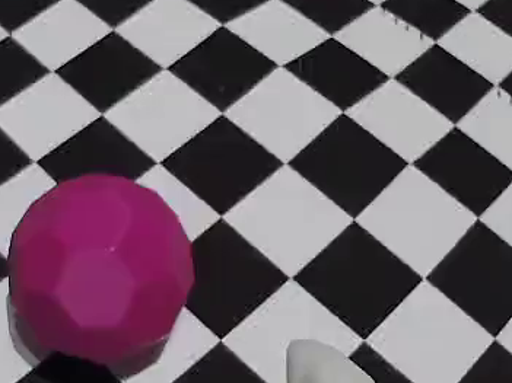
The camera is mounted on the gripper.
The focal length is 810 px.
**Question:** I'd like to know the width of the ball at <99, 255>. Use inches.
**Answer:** 1.3 in

